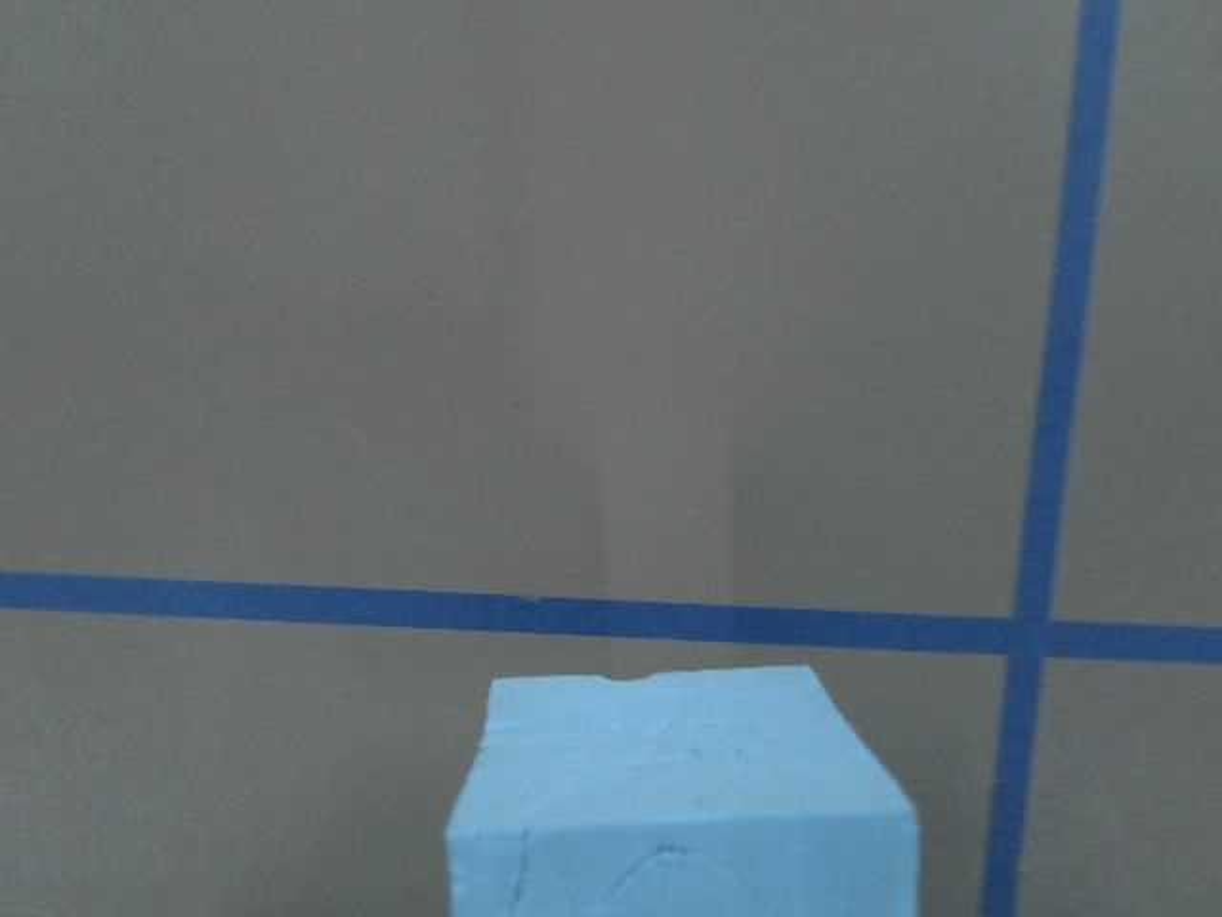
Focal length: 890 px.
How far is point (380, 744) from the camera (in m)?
0.237
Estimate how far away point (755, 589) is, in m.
0.234
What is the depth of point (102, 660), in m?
0.235
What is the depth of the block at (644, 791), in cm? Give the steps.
Real span ~ 6.4 cm
Endpoints: (461, 791), (904, 791)
Apparent span = 904 - 461 = 443 px
Distance from the camera = focal length * real span / apparent span = 890 * 6.4 / 443 = 12.9 cm
